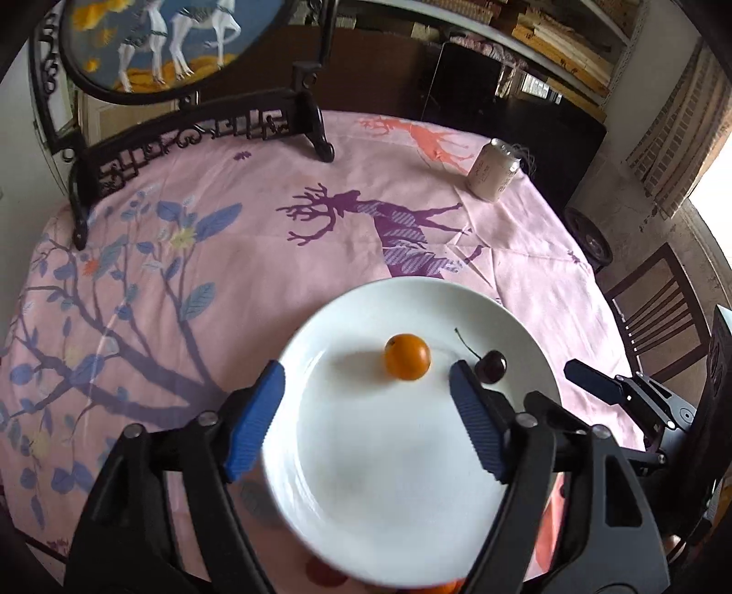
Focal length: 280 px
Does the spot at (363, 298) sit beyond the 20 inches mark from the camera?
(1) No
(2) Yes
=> (1)
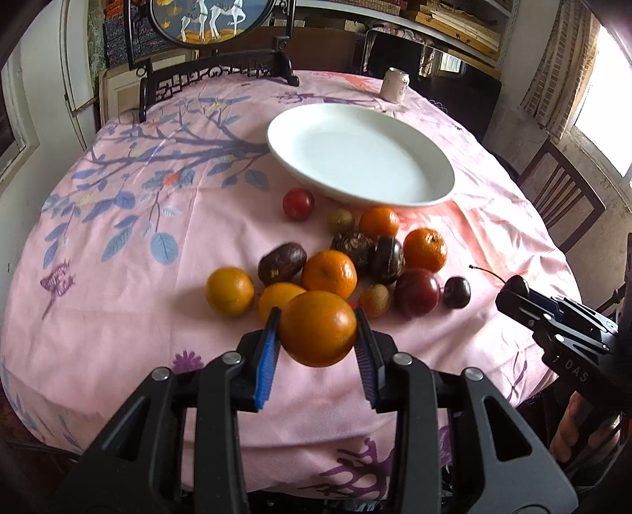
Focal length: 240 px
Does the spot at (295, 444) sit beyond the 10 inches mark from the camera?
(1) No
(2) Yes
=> (1)
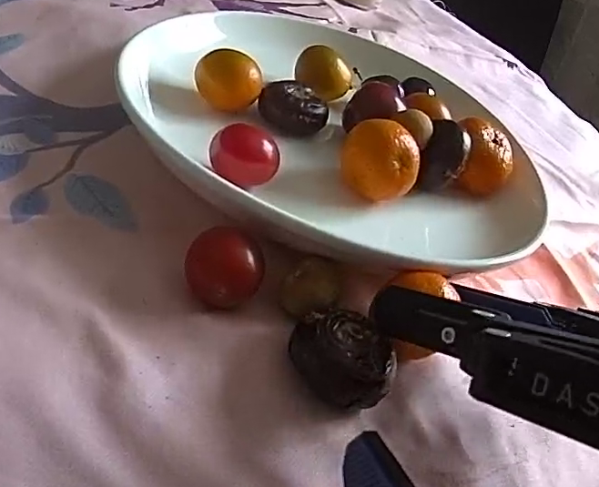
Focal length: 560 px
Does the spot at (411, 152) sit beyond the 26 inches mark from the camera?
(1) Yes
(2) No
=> (2)
